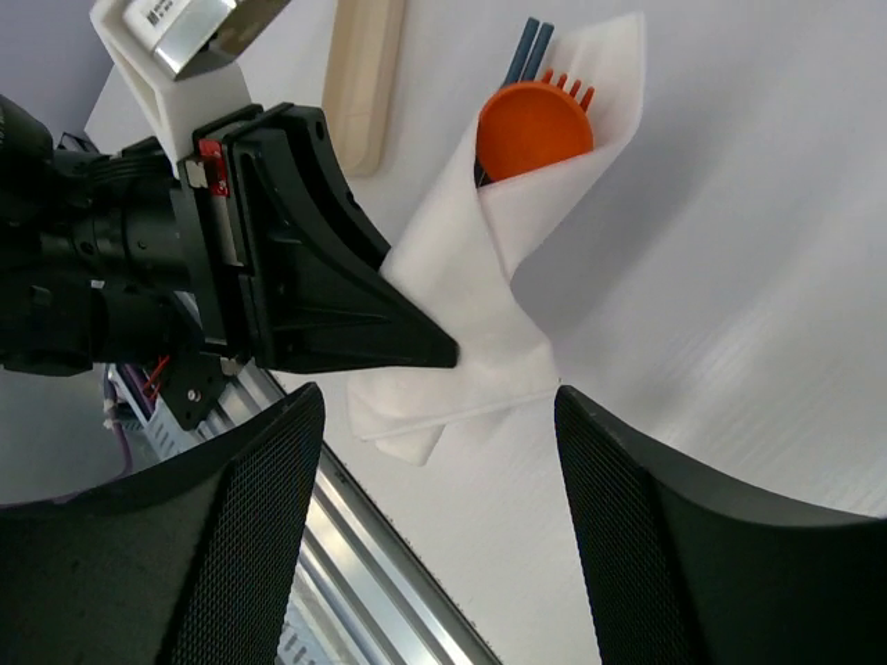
Q: How far must the arm move sideways so the gripper is aligned with the orange utensil near (534, 125)? No need to be exact.
A: 3 cm right.
Q: Going 5 cm along the direction the fingers point: short of the orange utensil near (534, 125) still? True or false?
A: True.
Q: Along the direction of approach, how far does the white paper napkin near (466, 241) lie ahead of the tips? No need to be exact.
A: 7 cm.
Q: What's the left-right separation from the fingertips to the white paper napkin near (466, 241)? No need to be exact.
A: 1 cm right.
